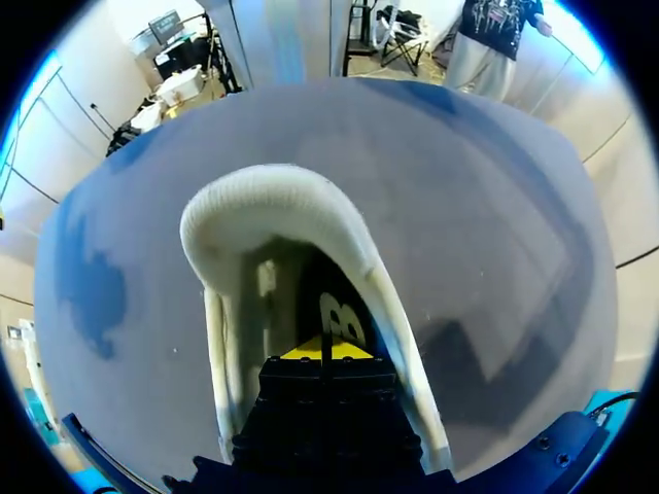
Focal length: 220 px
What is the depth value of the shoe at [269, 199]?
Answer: 4.3 cm.
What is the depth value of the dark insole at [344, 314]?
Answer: 10.5 cm.
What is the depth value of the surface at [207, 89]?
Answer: 137.8 cm.
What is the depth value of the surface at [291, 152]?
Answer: 18.8 cm.
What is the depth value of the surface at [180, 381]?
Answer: 13.1 cm.
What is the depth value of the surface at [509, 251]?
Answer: 16.3 cm.
